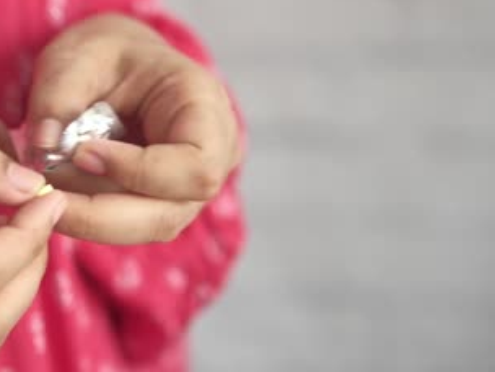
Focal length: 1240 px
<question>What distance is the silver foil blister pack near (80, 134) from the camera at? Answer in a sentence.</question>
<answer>The distance between the camera and the silver foil blister pack near (80, 134) comes out to 419 millimetres.</answer>
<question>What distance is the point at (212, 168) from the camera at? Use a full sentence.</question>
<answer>The distance between the camera and the point at (212, 168) comes out to 425 millimetres.</answer>
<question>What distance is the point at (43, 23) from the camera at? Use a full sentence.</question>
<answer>The distance between the camera and the point at (43, 23) comes out to 485 millimetres.</answer>
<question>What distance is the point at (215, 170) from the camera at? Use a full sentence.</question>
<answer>The distance between the camera and the point at (215, 170) comes out to 426 millimetres.</answer>
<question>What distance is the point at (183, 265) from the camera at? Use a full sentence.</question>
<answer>The distance between the camera and the point at (183, 265) comes out to 542 millimetres.</answer>
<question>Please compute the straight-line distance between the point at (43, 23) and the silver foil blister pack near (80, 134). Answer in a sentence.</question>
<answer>The estimated distance from the silver foil blister pack near (80, 134) to the point at (43, 23) is 81 millimetres.</answer>
